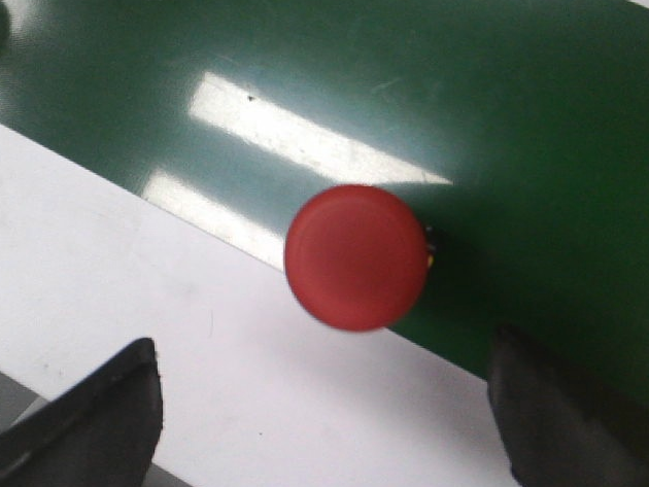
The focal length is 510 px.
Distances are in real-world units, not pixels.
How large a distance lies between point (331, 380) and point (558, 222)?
146 millimetres

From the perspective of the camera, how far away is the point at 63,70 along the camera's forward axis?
224 millimetres

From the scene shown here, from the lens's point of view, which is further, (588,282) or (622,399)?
(588,282)

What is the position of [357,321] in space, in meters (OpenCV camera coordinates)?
(0.008, 0.020, 0.129)

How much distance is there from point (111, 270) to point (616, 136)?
0.262 meters

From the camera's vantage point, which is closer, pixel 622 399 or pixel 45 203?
pixel 622 399

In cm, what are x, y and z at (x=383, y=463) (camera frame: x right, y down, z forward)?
(3.1, 11.7, 27.4)

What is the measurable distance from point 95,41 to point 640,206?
9.07 inches

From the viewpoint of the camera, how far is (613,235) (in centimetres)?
19.0

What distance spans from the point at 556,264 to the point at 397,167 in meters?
0.071

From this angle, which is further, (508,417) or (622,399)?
(508,417)

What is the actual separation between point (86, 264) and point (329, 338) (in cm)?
15.0

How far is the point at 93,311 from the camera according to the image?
0.301 m

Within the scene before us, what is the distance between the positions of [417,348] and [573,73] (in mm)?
149

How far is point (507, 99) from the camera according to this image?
0.634 feet

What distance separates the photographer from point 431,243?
197 mm

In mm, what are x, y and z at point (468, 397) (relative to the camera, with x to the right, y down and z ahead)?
(74, 79, 264)

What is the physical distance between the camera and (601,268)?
19.2 cm

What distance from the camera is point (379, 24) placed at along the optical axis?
200mm

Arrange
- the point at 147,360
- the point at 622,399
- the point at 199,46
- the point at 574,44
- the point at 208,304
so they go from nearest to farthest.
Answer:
the point at 622,399 → the point at 147,360 → the point at 574,44 → the point at 199,46 → the point at 208,304

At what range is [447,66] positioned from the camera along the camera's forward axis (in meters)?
0.196

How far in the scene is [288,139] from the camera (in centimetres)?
20.8

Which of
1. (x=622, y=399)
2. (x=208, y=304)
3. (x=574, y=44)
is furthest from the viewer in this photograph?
(x=208, y=304)
